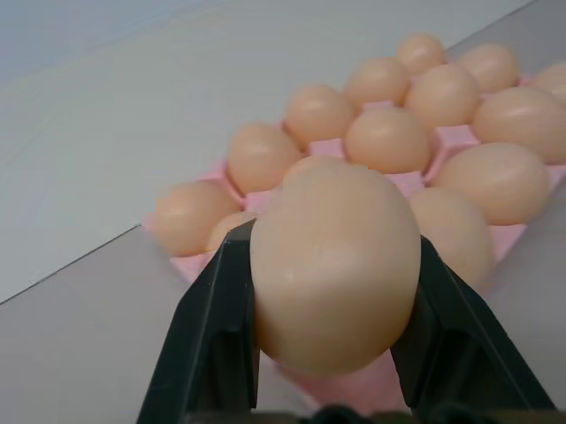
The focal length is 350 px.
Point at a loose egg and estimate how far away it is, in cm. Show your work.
Location: (335, 268)
Endpoints: (252, 274), (420, 260)
Span in pixels = √((420 − 252)² + (274 − 260)²) = 169 px
Real span ≈ 3.3 cm
Distance from the camera = focal length × real span / span in pixels = 350 × 3.3 / 169 = 6.8 cm
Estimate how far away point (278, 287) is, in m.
0.065
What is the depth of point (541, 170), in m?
0.140
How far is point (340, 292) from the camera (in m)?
0.063
